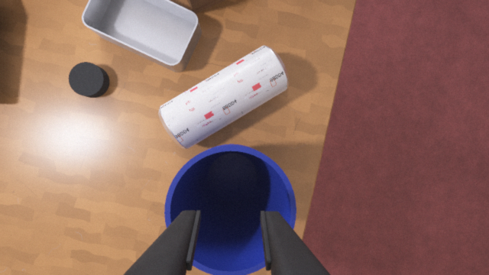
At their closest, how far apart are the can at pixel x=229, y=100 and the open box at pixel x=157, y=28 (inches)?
1.2

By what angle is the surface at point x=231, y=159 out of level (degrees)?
0

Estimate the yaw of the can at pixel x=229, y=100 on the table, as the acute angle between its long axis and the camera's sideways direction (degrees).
31

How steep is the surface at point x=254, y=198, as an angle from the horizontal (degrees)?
80

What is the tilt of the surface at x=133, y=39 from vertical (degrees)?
90

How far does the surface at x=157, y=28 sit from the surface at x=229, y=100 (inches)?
5.3

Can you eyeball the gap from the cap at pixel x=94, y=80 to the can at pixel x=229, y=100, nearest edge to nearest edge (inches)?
2.9

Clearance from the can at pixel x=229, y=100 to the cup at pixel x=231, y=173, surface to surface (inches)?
0.7

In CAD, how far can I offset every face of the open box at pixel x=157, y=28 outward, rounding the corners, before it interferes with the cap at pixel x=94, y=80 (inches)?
1.2

